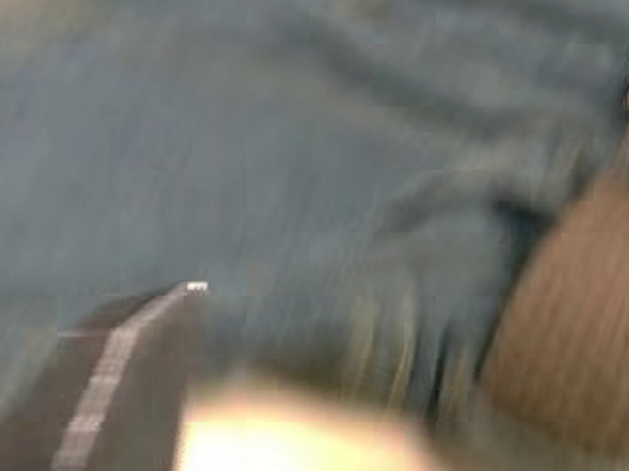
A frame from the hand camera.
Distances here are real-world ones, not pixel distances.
Euclidean distance point (170, 67) to point (574, 146): 13.3 centimeters
point (578, 42) depth from viewpoint: 27.9 centimeters
dist point (64, 209) to point (578, 42): 18.7 centimeters
point (170, 67) minus point (419, 353) depth: 10.5 centimeters
